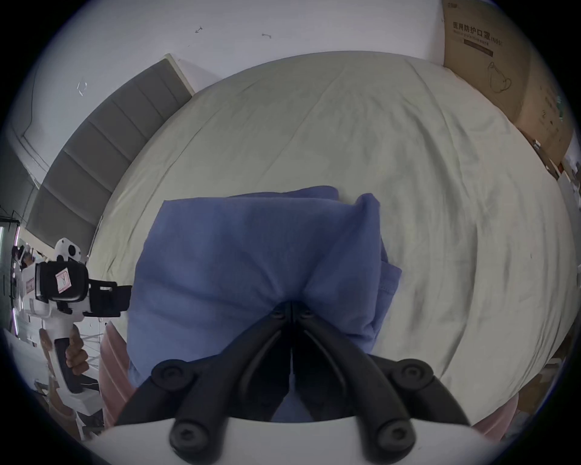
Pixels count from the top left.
(1) Between the point at (377, 173) and the point at (388, 256), which is nearer the lens?
Solution: the point at (388, 256)
(2) I'd like the distance from the camera to the point at (412, 232). (in centimetres) Round it. Don't use digits.
Solution: twelve centimetres
(3) Do you think the point at (204, 107) or the point at (360, 366) is closer to the camera?
Solution: the point at (360, 366)
